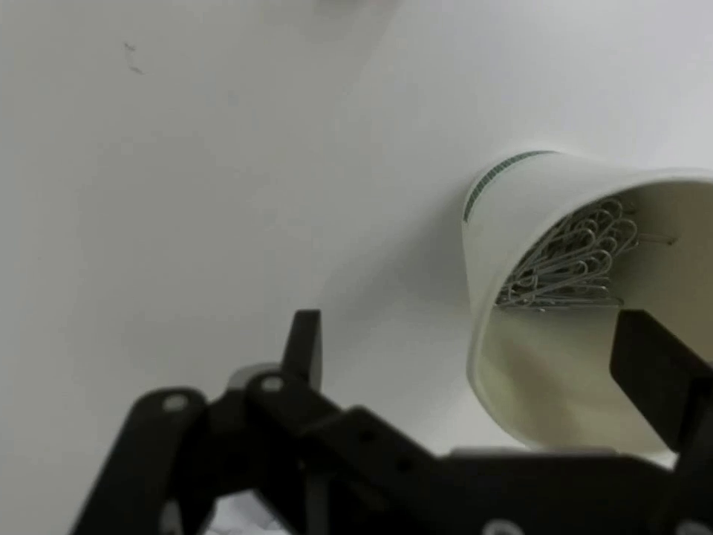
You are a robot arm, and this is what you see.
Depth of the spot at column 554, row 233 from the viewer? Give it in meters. Around 0.225 m.
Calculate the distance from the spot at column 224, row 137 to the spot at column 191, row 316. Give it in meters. Around 0.087 m.
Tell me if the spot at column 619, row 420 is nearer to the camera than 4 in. No.
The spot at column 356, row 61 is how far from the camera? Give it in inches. Around 8.5 in.
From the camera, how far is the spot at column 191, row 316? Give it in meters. Around 0.261 m.
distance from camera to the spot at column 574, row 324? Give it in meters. Around 0.225 m.
